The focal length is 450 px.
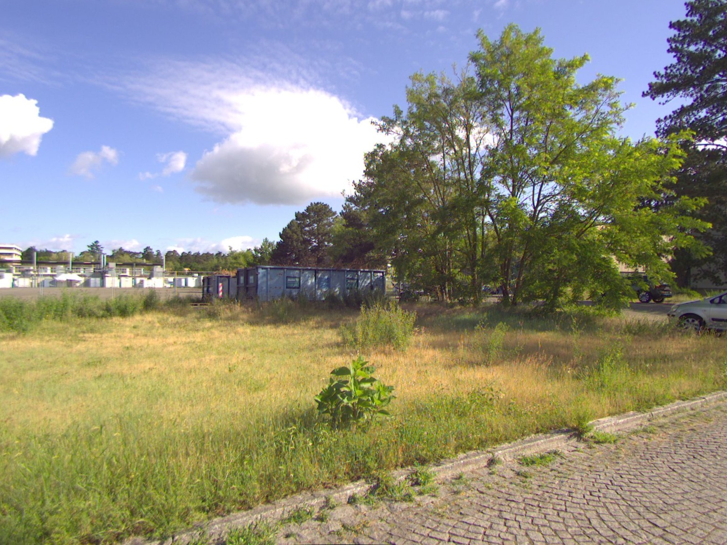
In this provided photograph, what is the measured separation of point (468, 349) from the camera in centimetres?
928

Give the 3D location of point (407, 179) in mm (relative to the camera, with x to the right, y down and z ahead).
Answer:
(1705, -3490, 17608)

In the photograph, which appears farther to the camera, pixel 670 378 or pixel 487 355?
pixel 487 355

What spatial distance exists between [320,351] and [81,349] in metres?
4.67

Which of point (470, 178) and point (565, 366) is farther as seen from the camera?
point (470, 178)

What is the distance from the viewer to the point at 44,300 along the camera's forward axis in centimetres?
1281

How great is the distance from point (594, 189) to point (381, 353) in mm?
8888

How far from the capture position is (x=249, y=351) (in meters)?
8.91

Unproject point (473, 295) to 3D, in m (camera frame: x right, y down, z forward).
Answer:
(4.05, 0.81, 16.70)

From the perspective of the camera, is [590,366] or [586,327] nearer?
[590,366]

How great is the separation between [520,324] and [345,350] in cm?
599

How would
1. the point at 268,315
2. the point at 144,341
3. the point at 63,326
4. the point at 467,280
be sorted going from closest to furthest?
the point at 144,341
the point at 63,326
the point at 268,315
the point at 467,280

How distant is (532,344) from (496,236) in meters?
8.01

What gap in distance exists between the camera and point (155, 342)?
982 centimetres

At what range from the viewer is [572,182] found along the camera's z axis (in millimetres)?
15486

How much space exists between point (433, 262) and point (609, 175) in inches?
305

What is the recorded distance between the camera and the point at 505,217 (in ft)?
45.1

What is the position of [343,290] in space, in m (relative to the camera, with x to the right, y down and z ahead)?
(-0.84, 0.71, 18.29)

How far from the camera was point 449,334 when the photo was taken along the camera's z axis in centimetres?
1100

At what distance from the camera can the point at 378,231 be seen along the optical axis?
18.1 m

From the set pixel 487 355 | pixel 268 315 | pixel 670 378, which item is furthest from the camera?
pixel 268 315

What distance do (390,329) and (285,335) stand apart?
2850 mm

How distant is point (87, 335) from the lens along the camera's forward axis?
10.8 meters
